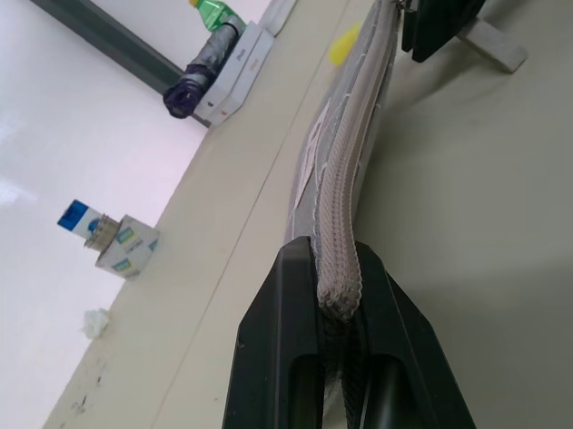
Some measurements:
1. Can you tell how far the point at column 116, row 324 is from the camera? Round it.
51 centimetres
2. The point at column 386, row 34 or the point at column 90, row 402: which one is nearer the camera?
the point at column 386, row 34
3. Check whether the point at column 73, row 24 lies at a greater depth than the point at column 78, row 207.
yes
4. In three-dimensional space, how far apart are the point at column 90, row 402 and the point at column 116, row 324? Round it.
10 centimetres
